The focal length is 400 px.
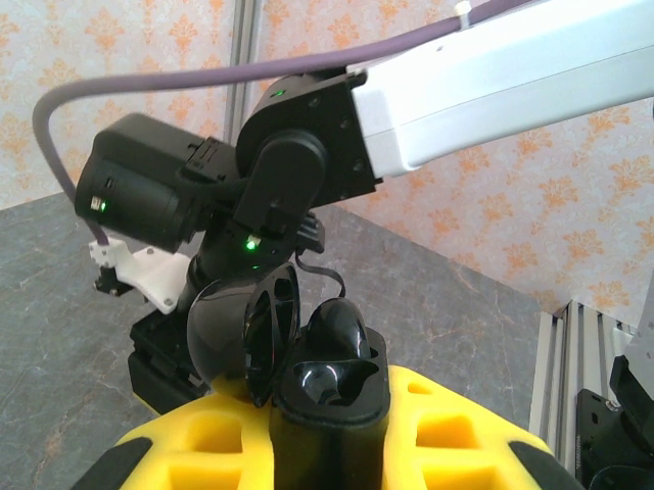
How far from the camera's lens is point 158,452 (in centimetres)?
6.0

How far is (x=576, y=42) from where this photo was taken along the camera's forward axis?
0.174 m

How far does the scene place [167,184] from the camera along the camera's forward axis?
21.8cm

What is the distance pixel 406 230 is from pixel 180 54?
51.3 centimetres

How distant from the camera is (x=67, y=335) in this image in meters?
0.405

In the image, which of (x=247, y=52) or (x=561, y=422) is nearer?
(x=561, y=422)

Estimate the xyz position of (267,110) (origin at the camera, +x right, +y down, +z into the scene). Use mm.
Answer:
(-25, -63, 186)

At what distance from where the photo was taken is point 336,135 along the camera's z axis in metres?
0.190

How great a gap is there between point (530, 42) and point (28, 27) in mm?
575

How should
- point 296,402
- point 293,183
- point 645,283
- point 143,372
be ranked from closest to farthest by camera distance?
point 296,402 → point 293,183 → point 143,372 → point 645,283

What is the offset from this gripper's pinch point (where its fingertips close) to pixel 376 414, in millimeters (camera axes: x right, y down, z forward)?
(7, -8, -30)

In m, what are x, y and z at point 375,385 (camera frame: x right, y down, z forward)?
(0.010, 0.025, 0.073)

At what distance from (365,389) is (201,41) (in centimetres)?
78.6

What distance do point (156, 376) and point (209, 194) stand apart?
0.144m

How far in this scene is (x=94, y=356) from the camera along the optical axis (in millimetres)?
392

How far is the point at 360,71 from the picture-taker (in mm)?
188

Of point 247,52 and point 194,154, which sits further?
point 247,52

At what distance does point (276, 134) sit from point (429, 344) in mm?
400

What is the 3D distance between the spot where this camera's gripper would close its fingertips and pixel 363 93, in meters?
0.138

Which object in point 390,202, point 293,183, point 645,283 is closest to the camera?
point 293,183

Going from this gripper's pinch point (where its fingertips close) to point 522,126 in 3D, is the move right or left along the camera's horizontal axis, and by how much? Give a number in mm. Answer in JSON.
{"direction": "right", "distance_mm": 96}

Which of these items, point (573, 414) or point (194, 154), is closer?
point (194, 154)

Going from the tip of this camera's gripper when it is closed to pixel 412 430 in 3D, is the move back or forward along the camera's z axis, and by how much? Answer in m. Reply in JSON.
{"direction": "back", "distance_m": 0.026}

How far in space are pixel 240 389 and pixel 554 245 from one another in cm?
70.5

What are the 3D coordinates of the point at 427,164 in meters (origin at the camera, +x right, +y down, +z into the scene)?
(0.185, -0.143, 0.705)

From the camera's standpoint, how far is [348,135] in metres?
0.189

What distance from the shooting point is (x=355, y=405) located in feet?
0.214
